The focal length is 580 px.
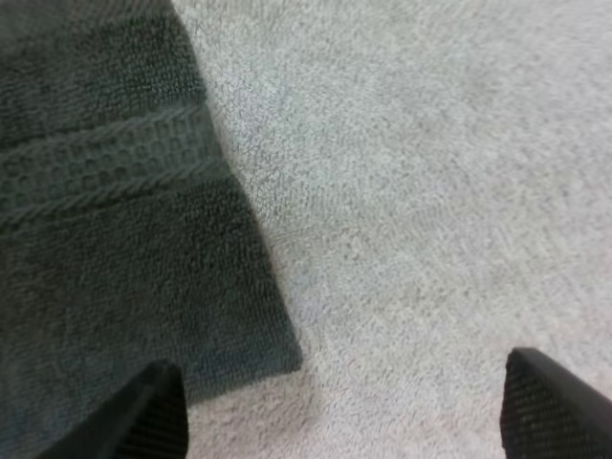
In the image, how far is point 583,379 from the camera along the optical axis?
254 mm

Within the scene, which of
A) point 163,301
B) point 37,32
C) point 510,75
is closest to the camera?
point 37,32

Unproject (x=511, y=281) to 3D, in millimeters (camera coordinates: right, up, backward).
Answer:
(80, -17, -243)

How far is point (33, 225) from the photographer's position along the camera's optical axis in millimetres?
198

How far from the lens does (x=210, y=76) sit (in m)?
0.21

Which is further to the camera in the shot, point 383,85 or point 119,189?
point 383,85

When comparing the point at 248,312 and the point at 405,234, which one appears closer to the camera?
the point at 248,312

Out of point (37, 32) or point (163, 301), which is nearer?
point (37, 32)

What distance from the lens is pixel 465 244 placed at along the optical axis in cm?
23.8

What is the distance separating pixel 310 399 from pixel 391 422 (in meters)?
0.04

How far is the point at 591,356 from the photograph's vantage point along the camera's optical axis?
253 millimetres

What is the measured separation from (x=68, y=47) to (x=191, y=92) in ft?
0.13

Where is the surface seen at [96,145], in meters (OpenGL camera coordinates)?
(-0.073, 0.031, -0.194)

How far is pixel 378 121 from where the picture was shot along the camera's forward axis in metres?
0.23

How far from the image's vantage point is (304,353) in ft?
0.78

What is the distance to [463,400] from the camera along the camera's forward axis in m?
0.25

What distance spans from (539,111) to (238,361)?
0.497 ft

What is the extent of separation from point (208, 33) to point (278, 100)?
0.03 metres

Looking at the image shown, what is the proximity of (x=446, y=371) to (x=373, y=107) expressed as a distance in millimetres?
113

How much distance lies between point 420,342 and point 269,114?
0.11m

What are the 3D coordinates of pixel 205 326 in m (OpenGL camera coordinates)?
(-0.040, -0.031, -0.209)

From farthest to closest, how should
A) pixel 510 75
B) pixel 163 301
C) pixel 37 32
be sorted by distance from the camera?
pixel 510 75
pixel 163 301
pixel 37 32

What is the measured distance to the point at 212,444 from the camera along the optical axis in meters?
0.24
